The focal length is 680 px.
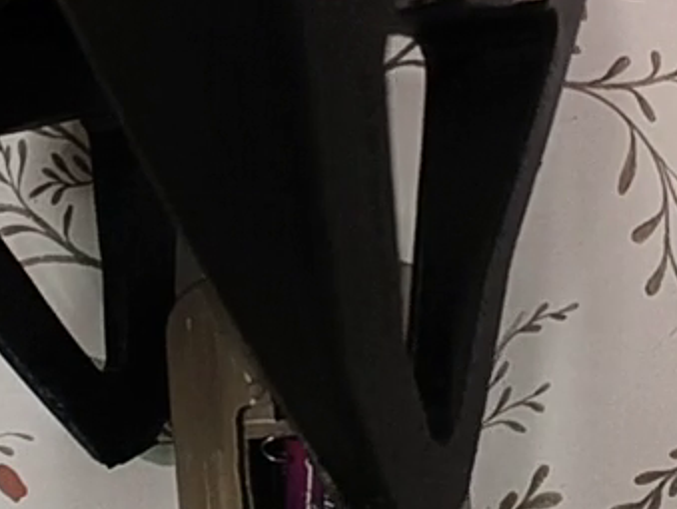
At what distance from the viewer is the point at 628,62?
136 millimetres

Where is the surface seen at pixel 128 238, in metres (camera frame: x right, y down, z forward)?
(-0.037, -0.003, 0.117)

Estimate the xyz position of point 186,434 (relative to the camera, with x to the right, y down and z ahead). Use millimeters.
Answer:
(-25, 29, 107)

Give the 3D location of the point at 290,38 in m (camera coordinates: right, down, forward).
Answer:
(-0.003, -0.012, 0.036)

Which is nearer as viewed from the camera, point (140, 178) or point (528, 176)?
point (528, 176)

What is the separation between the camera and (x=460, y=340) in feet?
0.255

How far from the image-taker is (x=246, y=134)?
42 millimetres

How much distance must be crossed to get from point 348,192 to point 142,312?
8.0 centimetres

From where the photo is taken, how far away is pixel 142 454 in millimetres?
124

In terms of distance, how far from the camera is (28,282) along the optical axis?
0.323 ft

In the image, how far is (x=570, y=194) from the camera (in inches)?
5.16

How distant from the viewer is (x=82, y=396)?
0.104 m

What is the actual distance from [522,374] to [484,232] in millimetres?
58

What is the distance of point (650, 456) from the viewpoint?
12.2 centimetres

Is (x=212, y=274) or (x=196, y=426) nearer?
(x=212, y=274)

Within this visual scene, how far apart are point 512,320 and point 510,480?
0.101 feet

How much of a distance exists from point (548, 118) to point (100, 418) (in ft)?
0.273

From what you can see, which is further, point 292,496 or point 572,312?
point 572,312

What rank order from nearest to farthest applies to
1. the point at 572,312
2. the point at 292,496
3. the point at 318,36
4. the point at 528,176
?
the point at 318,36 < the point at 528,176 < the point at 292,496 < the point at 572,312

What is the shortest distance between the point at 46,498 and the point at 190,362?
4.8 cm

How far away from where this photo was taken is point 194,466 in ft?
0.346

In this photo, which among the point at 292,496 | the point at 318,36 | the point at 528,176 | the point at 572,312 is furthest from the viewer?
the point at 572,312

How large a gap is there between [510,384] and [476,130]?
63 mm
